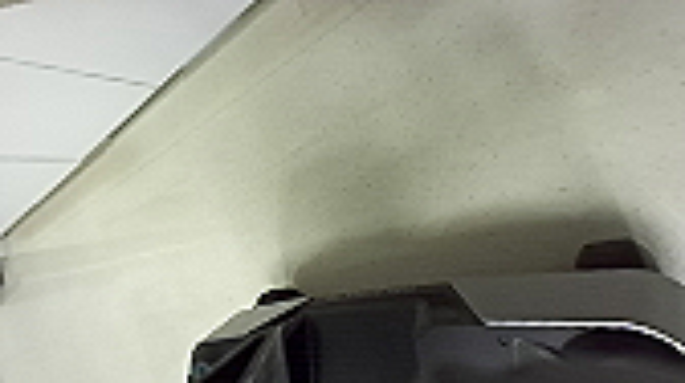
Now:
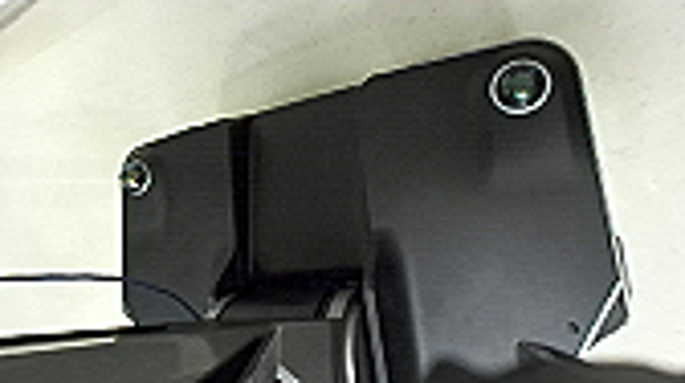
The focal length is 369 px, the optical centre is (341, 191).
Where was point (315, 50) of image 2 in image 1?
[368, 196]
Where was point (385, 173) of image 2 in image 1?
out of view
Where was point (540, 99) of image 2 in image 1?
out of view
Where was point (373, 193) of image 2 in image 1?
out of view
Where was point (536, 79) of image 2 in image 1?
out of view
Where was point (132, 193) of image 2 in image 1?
out of view
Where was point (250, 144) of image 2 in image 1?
[307, 355]
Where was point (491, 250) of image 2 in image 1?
out of view
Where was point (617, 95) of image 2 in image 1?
out of view
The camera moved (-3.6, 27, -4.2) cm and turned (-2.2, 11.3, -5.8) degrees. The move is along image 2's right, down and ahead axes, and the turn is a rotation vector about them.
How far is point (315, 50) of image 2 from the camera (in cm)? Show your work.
In image 1: (368, 196)
Lens distortion: small
Without the rotation = (368, 196) rotated by (2.2, -11.3, 5.8) degrees = (295, 181)
Parallax in y = 181 - 50 = 131 px
Pixels from centre = 181 - 191 = -10 px
Depth = (focal length * move down - pixels from centre * move ahead) / parallax = (369 * 27 - (-10) * (-4.2)) / 131 = (9963 - 42) / 131 = 9921 / 131 = 75.7 cm
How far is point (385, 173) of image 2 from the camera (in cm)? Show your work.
In image 1: out of view, so can't triangulate
Depth ~ 41.1 cm
